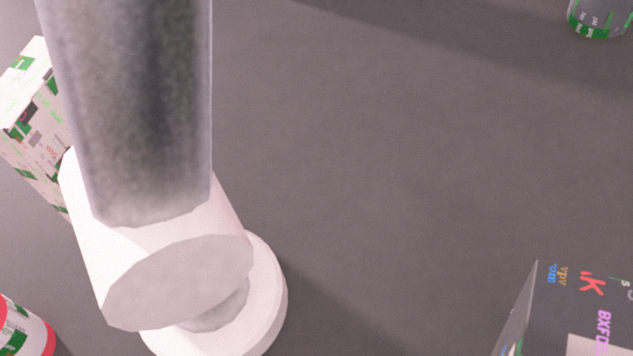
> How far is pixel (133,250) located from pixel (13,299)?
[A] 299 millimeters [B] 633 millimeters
A
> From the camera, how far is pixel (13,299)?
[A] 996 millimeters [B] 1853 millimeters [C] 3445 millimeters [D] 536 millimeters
D
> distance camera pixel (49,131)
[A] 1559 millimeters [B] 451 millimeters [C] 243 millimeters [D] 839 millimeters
B
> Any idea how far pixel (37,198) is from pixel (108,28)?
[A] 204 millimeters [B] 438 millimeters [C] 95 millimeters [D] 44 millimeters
B
